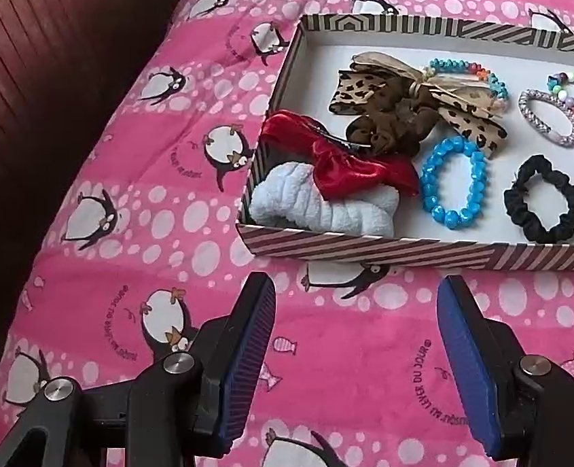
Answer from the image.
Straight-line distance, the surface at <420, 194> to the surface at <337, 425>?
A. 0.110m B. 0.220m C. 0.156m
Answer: C
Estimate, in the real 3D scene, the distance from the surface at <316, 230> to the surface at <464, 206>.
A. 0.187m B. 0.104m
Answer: B
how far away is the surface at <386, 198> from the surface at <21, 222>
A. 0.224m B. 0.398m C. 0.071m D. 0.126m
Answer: B
